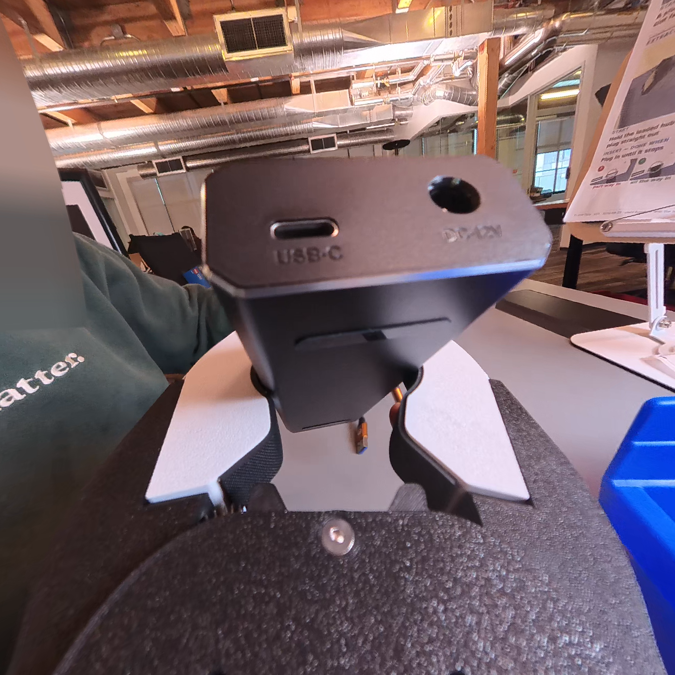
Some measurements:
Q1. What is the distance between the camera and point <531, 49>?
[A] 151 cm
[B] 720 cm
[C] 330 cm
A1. [C] 330 cm

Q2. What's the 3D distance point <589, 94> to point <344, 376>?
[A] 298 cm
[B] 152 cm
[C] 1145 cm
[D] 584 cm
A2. [D] 584 cm

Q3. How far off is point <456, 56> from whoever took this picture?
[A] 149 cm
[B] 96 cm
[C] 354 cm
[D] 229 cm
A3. [C] 354 cm

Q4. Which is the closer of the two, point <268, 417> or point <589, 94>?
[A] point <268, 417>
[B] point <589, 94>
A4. [A] point <268, 417>

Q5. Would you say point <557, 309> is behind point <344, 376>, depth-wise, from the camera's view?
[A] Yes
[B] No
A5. [A] Yes

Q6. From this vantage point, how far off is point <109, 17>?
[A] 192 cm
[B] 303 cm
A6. [B] 303 cm

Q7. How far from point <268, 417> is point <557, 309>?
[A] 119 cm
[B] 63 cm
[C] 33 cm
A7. [B] 63 cm

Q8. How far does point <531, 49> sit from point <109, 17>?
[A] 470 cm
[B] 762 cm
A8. [A] 470 cm

